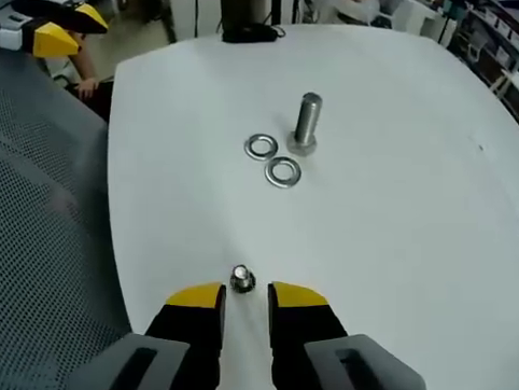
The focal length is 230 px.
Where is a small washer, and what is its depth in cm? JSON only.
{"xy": [280, 162], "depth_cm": 23.6}
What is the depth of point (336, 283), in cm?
16.9
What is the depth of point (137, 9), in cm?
263.2
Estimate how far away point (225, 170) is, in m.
0.235
